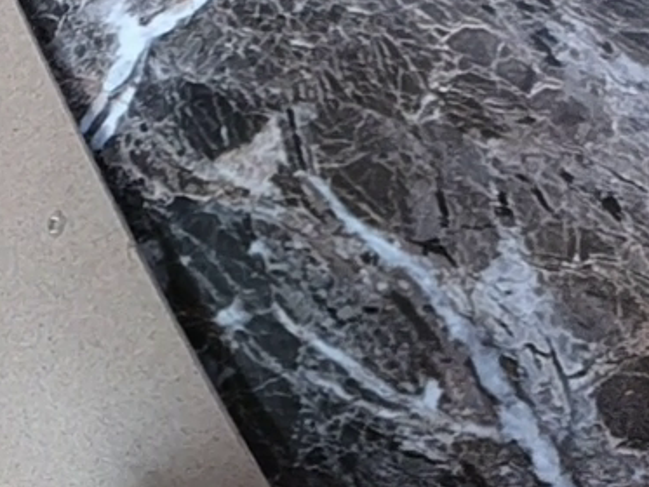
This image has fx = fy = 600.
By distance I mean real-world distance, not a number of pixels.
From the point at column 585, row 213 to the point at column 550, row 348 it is 1.0 inches.
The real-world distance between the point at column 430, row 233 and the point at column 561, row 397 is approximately 1.5 inches.
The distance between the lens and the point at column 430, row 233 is 4.2 inches.
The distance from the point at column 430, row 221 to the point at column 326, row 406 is 1.5 inches.
